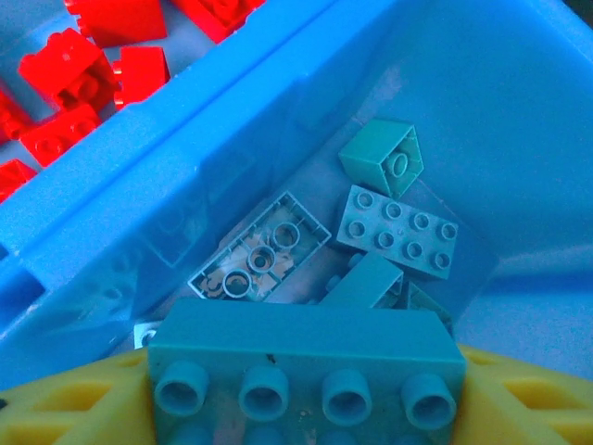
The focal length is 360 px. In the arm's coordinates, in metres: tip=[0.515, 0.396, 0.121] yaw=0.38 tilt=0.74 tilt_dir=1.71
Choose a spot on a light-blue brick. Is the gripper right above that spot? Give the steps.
Light-blue brick: pixel (306, 347)
Going straight down, the gripper lands at: (303, 361)
Offset right in the picture: about -0.005 m
Offset up in the picture: about 0.004 m
Picture right, in the arm's axes = (cos(yaw), sin(yaw)) = (cos(0.38), sin(0.38)) = (0.929, 0.371)
Picture up, in the arm's axes = (-sin(yaw), cos(yaw)) = (-0.371, 0.929)
Move = offset right * picture right + offset up * picture up = -0.005 * (0.929, 0.371) + 0.004 * (-0.371, 0.929) = (-0.006, 0.002) m
Goal = tip + move = (0.515, 0.396) + (-0.006, 0.002) = (0.509, 0.398) m
Distance to move = sqrt((-0.006)^2 + 0.002^2) = 0.006 m
Lined up (within 0.02 m)? 0.006 < 0.02, so yes
